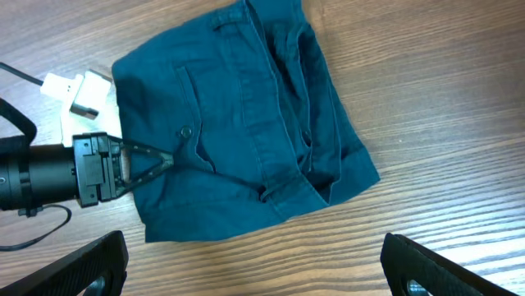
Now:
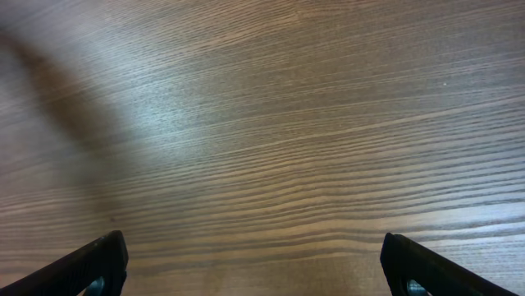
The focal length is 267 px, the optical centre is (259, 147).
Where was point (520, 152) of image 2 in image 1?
[470, 199]
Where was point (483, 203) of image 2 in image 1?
[447, 247]
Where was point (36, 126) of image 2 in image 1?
hidden
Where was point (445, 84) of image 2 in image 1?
[400, 140]
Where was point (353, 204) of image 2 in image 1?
[330, 253]
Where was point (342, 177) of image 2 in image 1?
[318, 227]
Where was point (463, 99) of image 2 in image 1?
[418, 154]
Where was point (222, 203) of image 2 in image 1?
[204, 257]
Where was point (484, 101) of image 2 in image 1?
[435, 155]
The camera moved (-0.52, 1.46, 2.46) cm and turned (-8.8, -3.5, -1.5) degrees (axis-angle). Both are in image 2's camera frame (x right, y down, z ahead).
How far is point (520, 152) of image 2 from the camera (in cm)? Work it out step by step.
Match in image 1: (470, 199)
Lens distortion: small
With the camera's turn undone = (470, 199) rotated by (8.8, 3.5, 1.5) degrees = (492, 165)
Disparity in x = 492 - 520 = -28 px
Pixels from centre = 492 - 259 = 233 px
Depth = (focal length × move right - pixels from centre × move ahead) / disparity = (267 × (-0.52) - 233 × 2.46) / (-28) = (-138.84 - 573.18) / (-28) = -712.02 / (-28) = 25.4 cm
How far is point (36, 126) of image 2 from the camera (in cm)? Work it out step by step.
Match in image 1: hidden, so can't triangulate
Depth ≈ 37.1 cm
